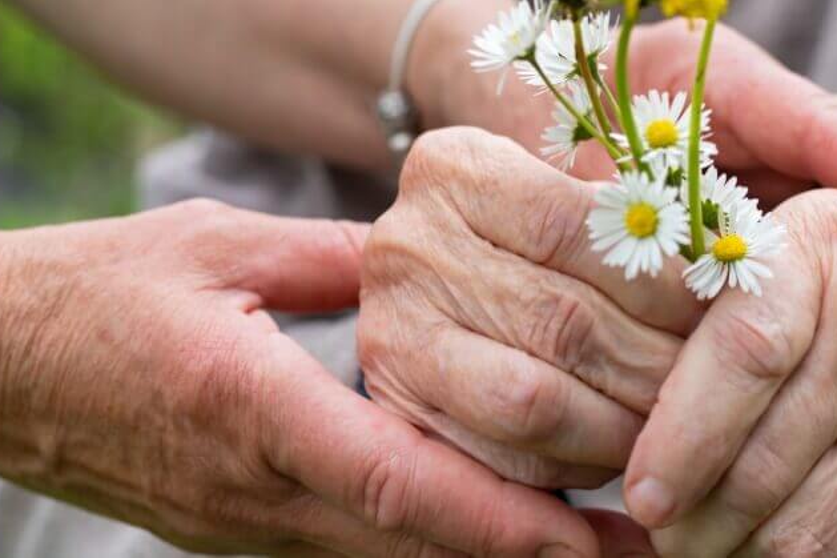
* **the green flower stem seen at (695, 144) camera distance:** 48.8 centimetres.
